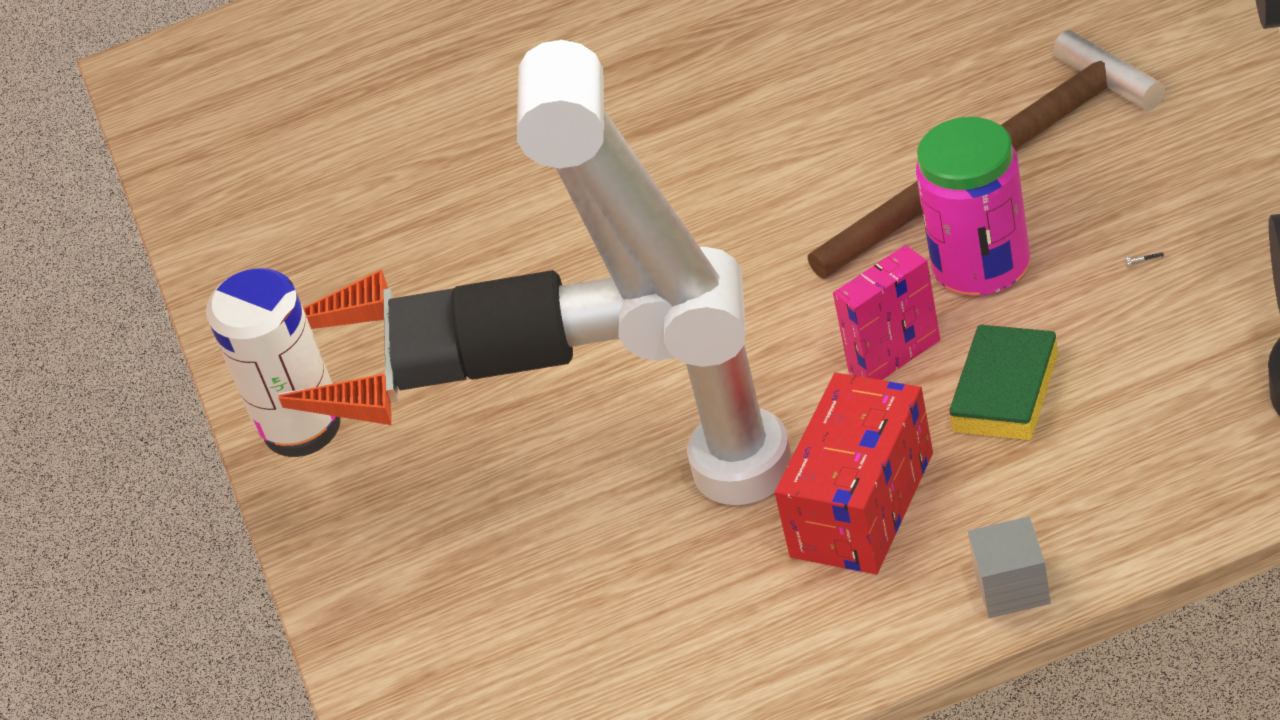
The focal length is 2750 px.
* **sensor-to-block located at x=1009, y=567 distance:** 1.95 m
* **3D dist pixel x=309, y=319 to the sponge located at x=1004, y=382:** 0.53 m
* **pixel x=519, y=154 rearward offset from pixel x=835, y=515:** 0.46 m
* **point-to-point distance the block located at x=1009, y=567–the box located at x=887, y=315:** 0.27 m
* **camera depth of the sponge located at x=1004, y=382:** 2.11 m
